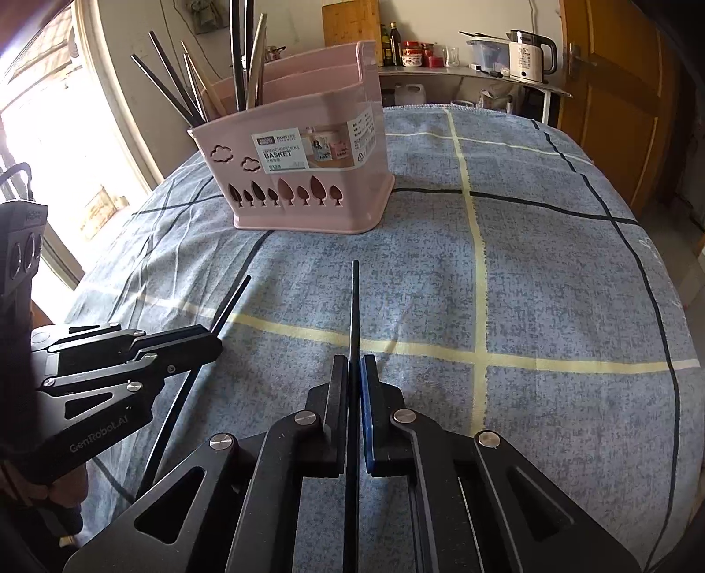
the point at [553, 177] distance to camera: 21.5 centimeters.
camera range to the point at [390, 422]: 7.6 centimeters.
further back: the point at [306, 383] or the point at [197, 187]: The point at [197, 187].
the point at [210, 293] distance to camera: 19.1 centimeters.
farther target (the point at [414, 199], the point at [467, 387]): The point at [414, 199].
distance between the point at [414, 199] and the point at [197, 187]: 31.2 centimeters.
distance between the point at [210, 293] and the point at [553, 177]: 35.6 centimeters.
